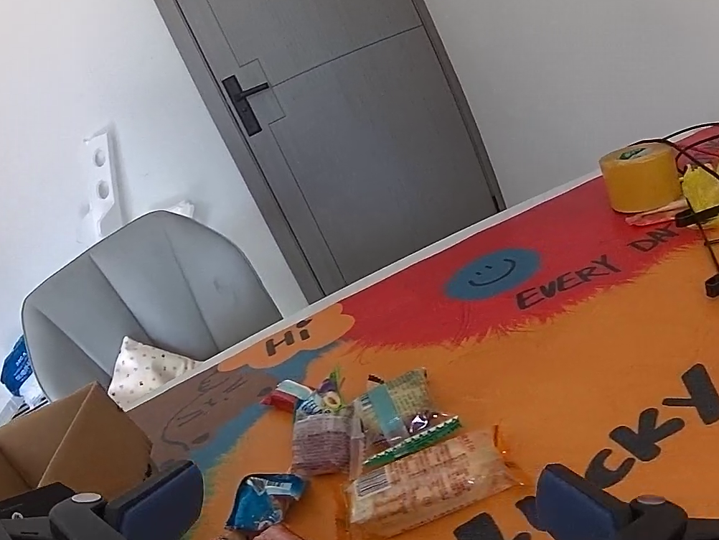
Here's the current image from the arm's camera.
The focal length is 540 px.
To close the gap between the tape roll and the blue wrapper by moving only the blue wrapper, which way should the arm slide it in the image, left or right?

Right.

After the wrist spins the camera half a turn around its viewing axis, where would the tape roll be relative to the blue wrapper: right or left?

Left.

